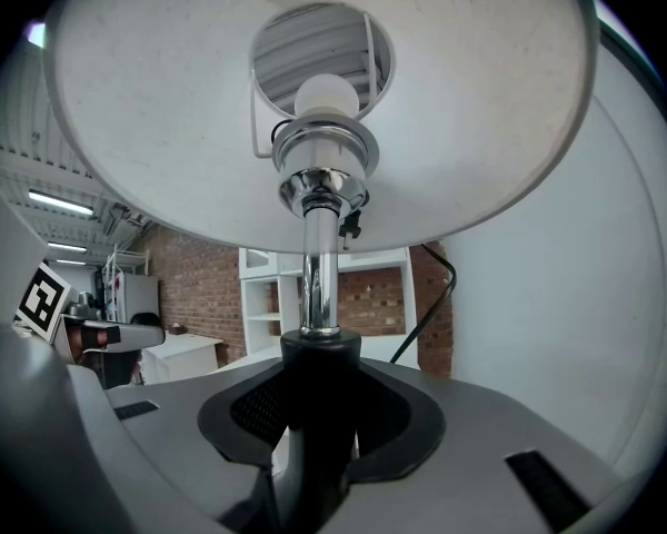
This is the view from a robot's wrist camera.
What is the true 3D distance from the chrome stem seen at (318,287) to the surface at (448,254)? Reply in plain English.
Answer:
The distance is about 1.139 m.
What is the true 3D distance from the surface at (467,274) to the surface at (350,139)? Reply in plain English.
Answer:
The distance is about 0.946 m.
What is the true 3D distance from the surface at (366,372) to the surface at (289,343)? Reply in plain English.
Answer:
The distance is about 0.041 m.
